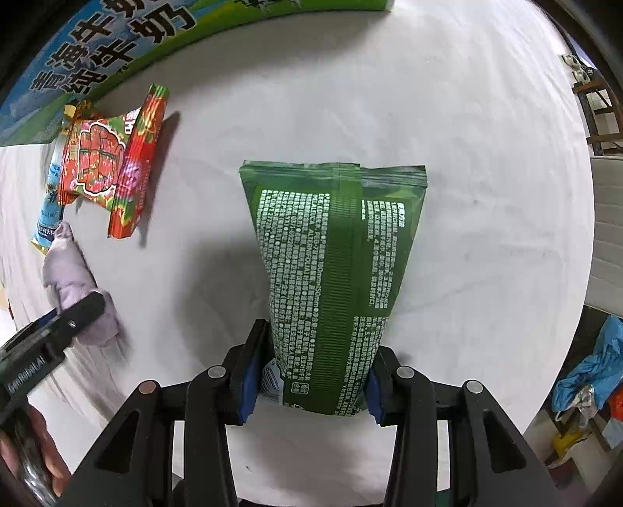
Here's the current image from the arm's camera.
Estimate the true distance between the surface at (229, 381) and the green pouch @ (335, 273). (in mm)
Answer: 43 mm
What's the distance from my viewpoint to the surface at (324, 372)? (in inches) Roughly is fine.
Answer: 3 in
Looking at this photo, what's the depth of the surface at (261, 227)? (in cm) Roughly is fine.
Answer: 6 cm
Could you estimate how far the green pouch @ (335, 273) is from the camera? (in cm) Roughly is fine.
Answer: 6 cm
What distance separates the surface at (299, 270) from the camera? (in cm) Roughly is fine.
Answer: 6 cm
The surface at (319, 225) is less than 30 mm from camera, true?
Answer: No
